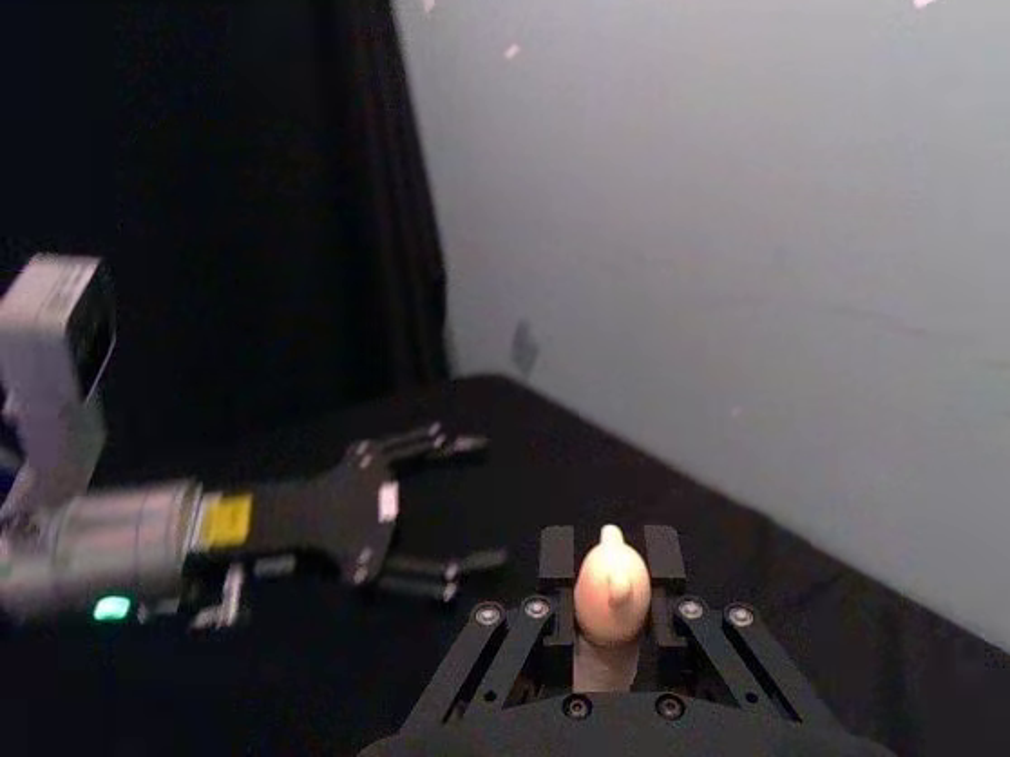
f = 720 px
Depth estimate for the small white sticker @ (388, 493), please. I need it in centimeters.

It's roughly 36.4cm from the lens.

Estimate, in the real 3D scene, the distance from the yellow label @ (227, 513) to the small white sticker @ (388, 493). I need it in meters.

About 0.078m.

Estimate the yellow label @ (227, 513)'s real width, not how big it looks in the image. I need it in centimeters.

I'd say 2.2cm.

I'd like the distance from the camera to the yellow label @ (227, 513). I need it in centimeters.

Roughly 34.9cm.

